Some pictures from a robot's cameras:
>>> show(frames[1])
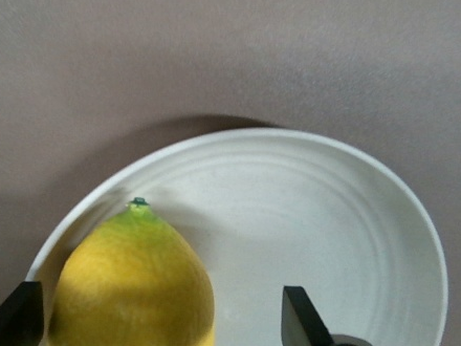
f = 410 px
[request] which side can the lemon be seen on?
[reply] left
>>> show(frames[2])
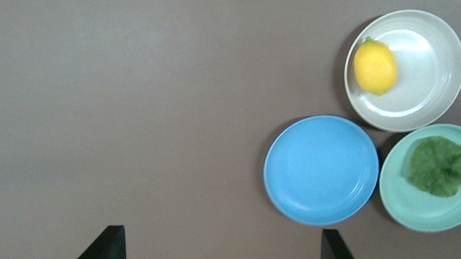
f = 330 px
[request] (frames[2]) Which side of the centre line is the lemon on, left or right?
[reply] right
